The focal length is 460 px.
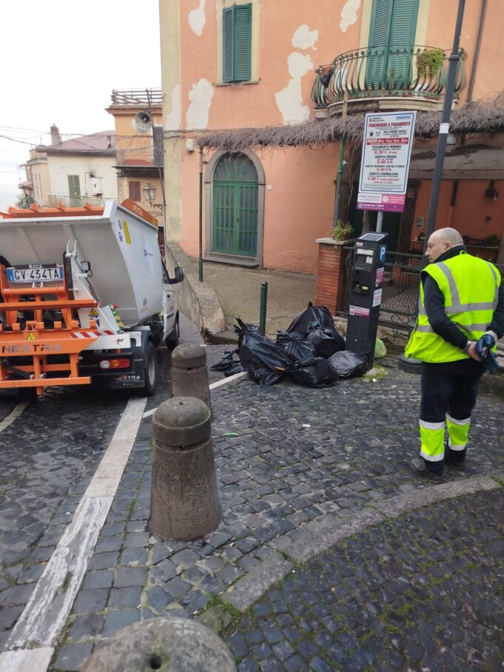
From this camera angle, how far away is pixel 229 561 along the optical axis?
271 cm

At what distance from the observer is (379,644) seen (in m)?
2.23

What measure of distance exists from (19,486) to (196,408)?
1.88m

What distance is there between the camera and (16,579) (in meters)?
2.69

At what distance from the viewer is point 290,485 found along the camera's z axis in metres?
3.50

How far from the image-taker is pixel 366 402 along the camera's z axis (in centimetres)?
518

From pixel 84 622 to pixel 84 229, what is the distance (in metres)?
3.75

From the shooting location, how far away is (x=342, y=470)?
375cm

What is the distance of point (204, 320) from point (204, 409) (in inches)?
220

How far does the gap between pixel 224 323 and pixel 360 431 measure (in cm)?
438

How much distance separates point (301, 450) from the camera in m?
4.05

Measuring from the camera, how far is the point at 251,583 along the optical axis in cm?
254

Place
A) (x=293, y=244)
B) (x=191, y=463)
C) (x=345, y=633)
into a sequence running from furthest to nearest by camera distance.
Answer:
(x=293, y=244) > (x=191, y=463) > (x=345, y=633)

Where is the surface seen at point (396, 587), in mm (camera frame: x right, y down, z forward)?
(799, 1391, 2566)

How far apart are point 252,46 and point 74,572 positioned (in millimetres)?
13857

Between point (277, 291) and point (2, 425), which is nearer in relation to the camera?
point (2, 425)

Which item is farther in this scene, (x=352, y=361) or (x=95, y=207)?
(x=352, y=361)

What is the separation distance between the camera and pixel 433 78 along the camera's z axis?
9.55 meters

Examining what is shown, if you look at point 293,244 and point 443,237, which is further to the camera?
point 293,244

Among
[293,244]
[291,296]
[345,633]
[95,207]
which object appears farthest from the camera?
[293,244]

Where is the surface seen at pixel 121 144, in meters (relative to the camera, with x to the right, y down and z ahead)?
(-9.77, -14.27, 34.56)

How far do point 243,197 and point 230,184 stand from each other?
2.18 feet

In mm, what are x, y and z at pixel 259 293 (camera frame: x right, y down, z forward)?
(175, -1008, 10977)
